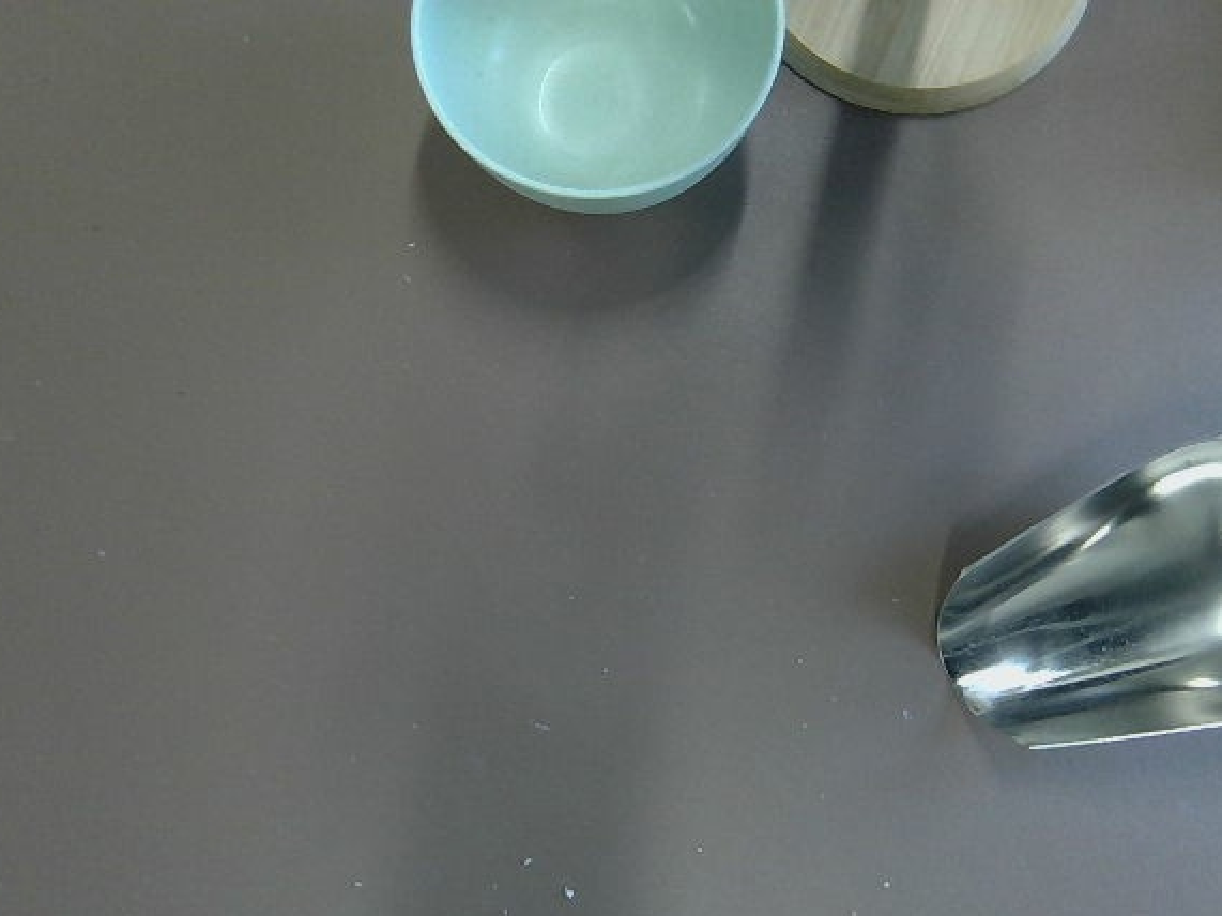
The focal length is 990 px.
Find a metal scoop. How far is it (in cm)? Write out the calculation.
Location: (1146, 598)
Edge pixels: (1125, 474), (1161, 733)
Size in the image = √((1161 - 1125)² + (733 - 474)²) = 261 px
Real size ≈ 9.4 cm
Depth = focal length · real size / size in the image = 990 · 9.4 / 261 = 35.7 cm
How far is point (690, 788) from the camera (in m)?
0.374
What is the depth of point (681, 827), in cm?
37.3
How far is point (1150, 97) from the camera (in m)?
0.408
